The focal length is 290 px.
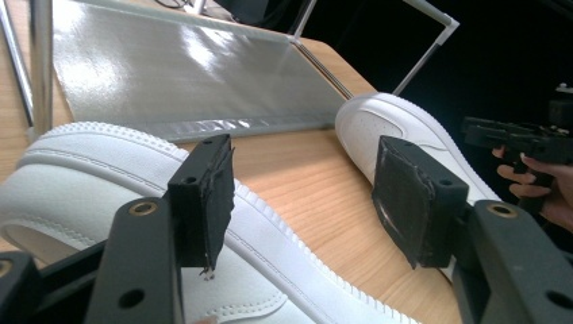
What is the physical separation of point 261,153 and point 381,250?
0.552 feet

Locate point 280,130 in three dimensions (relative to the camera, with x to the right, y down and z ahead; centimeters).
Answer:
(-0.8, -4.1, 37.3)

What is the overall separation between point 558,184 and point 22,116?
1.882ft

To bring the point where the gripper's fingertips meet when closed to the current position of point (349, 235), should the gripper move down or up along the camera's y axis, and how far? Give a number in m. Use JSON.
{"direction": "down", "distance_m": 0.070}

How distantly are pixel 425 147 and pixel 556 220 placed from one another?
231 millimetres

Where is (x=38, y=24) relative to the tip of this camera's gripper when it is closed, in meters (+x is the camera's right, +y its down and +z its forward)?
(-0.142, -0.081, 0.042)

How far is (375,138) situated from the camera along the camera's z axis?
35.8 centimetres

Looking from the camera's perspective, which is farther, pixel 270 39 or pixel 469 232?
pixel 270 39

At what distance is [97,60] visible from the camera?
0.303m

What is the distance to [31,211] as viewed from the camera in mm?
104

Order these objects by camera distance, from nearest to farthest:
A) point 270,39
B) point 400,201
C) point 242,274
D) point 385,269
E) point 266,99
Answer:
point 400,201, point 242,274, point 385,269, point 266,99, point 270,39

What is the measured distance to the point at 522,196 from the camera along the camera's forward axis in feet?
1.303

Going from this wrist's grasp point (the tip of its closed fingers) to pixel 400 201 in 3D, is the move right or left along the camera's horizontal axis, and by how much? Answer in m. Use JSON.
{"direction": "right", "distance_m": 0.028}

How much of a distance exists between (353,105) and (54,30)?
343 millimetres

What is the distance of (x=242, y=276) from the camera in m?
0.125

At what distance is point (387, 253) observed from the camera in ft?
1.041

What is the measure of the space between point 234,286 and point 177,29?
1.371ft

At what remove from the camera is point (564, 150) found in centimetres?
34.7

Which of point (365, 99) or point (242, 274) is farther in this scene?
point (365, 99)

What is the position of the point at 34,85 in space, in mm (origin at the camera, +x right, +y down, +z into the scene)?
(-153, -46, 176)

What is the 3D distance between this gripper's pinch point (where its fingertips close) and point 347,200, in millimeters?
245

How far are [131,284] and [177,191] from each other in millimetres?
27

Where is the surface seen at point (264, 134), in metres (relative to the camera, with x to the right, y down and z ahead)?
(-0.027, -0.034, 0.356)

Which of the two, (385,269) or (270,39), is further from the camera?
(270,39)

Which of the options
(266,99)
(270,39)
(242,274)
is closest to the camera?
(242,274)

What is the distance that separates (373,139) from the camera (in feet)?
1.180

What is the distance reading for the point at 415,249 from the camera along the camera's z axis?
0.087 meters
